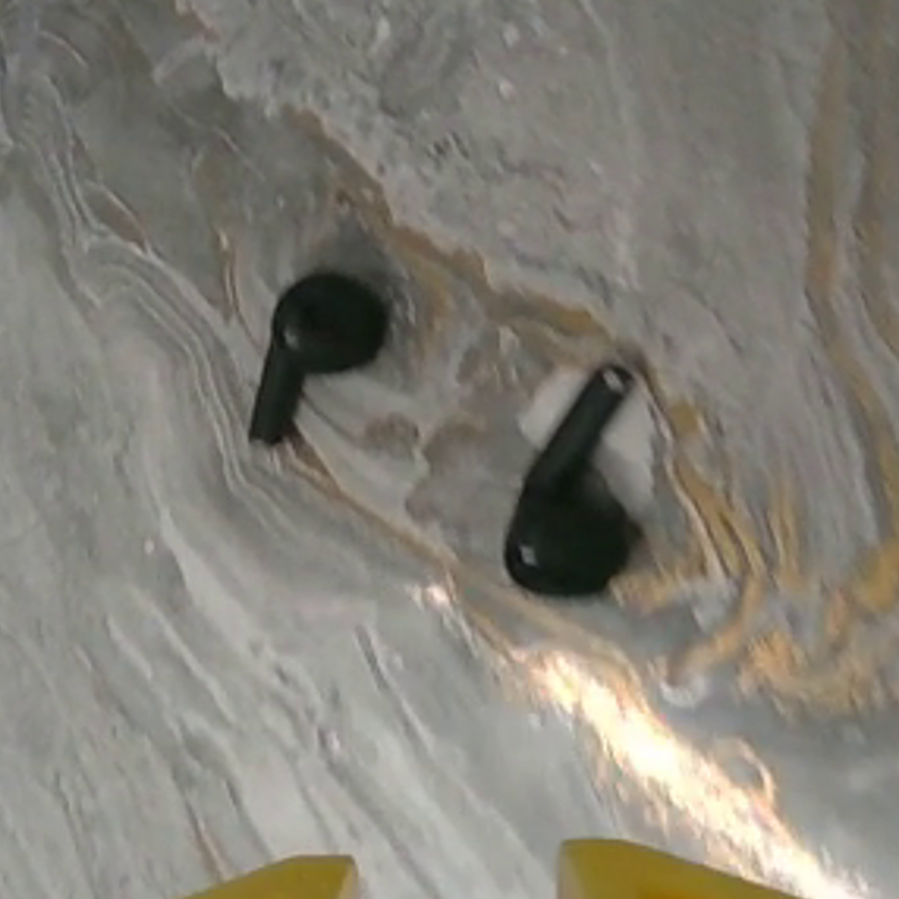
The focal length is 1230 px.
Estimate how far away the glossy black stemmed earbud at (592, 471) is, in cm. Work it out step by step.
Physical size ≈ 3.2 cm
Opposite edges: (552, 595), (627, 369)
Apparent size = √((627 - 552)² + (595 - 369)²) = 238 px
Depth = focal length × physical size / apparent size = 1230 × 3.2 / 238 = 16.5 cm
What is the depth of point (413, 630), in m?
0.189
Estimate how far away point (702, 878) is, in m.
0.082
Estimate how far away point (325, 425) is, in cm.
19.2
